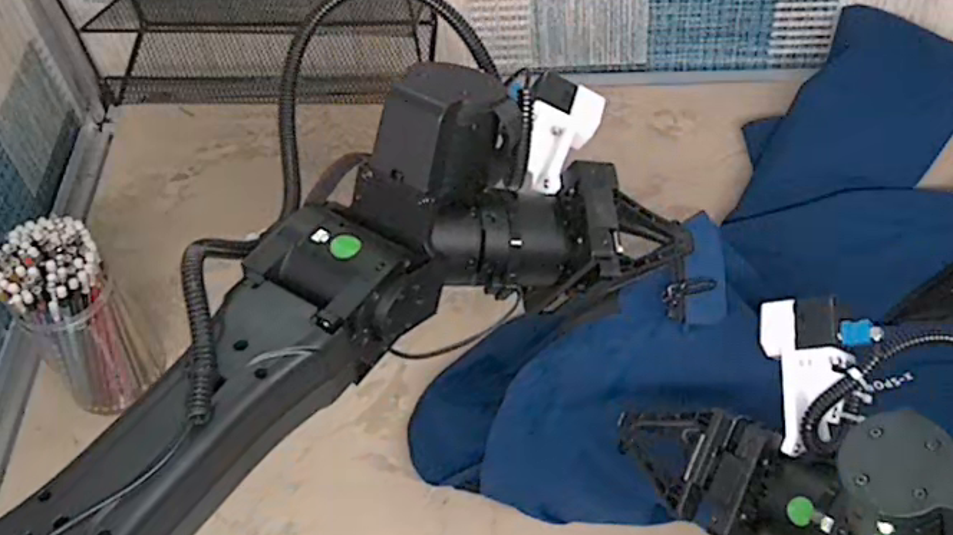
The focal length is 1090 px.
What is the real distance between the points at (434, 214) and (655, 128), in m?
0.629
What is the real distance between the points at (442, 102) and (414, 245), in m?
0.077
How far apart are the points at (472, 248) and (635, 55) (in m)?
0.674
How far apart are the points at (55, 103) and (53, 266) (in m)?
0.419
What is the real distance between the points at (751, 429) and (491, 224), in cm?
18.4
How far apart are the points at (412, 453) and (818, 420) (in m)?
0.423
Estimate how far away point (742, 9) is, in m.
1.199
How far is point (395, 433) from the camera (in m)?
0.958
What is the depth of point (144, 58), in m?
1.140
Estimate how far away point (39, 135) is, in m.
1.161
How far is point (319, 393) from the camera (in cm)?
53.1
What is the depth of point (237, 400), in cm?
48.9
